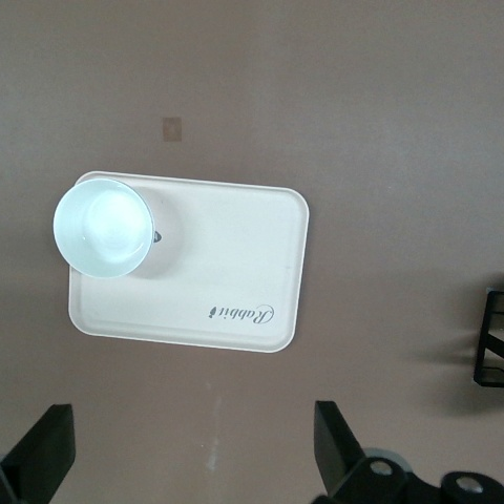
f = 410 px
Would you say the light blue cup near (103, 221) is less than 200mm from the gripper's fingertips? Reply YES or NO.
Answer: NO
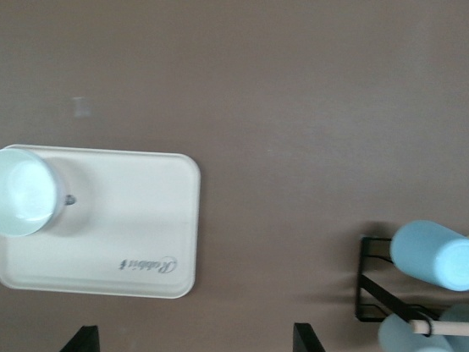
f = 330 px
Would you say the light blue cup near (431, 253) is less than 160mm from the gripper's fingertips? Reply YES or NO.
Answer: NO
